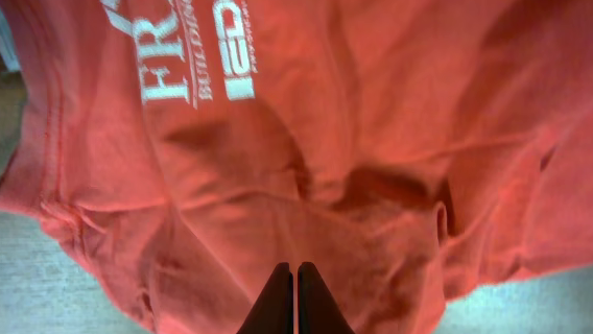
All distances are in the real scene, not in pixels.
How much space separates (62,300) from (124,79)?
158 millimetres

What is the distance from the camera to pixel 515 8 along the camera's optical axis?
0.168 meters

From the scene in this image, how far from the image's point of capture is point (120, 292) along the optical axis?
0.197 metres

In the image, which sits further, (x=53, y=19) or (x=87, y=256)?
(x=87, y=256)

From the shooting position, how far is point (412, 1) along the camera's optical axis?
0.165 meters

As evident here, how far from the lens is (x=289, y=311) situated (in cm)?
7.1

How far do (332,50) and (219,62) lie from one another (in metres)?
0.056

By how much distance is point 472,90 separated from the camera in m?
0.180

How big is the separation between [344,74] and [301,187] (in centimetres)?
6.4

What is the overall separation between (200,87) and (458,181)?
14.9 centimetres

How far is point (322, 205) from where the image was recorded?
0.622 ft

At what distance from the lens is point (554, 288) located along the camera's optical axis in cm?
22.3

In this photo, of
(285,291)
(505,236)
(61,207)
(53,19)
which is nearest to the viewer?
(285,291)

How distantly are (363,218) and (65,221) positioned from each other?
16.6 cm

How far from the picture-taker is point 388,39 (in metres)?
0.171

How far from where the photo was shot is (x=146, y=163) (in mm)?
181

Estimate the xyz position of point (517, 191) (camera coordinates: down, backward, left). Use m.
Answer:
(0.014, -0.198, -0.130)

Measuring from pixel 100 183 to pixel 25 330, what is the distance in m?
0.137

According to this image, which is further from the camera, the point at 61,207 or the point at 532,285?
the point at 532,285

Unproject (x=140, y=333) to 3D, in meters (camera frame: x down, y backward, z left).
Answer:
(0.113, -0.231, 0.106)

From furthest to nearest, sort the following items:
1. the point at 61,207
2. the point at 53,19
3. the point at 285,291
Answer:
the point at 61,207, the point at 53,19, the point at 285,291

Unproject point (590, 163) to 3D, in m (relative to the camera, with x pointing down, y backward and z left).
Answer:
(-0.002, -0.192, -0.170)

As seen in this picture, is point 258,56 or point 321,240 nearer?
point 258,56
